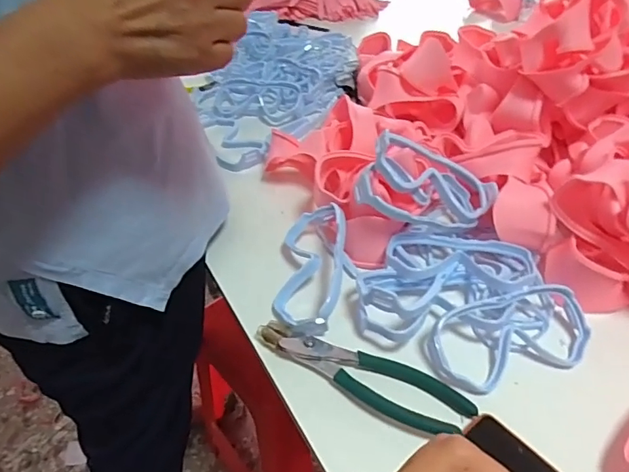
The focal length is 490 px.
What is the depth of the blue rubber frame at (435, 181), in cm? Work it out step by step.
Opposite edges: (366, 166), (479, 222)
Physical span across the view ≈ 13.9 cm
Apparent span = √((479 - 366)² + (222 - 166)²) = 126 px
Distance = focal length · physical span / apparent span = 490 · 13.9 / 126 = 54.1 cm
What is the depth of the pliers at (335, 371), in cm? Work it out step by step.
Opposite edges: (259, 327), (471, 418)
Physical span across the view ≈ 21.0 cm
Apparent span = √((471 - 259)² + (418 - 327)²) = 231 px
Distance = focal length · physical span / apparent span = 490 · 21.0 / 231 = 44.5 cm
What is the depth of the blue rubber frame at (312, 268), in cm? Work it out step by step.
Opposite edges: (332, 202), (308, 335)
Physical span across the view ≈ 14.1 cm
Apparent span = √((332 - 308)² + (335 - 202)²) = 135 px
Distance = focal length · physical span / apparent span = 490 · 14.1 / 135 = 51.2 cm
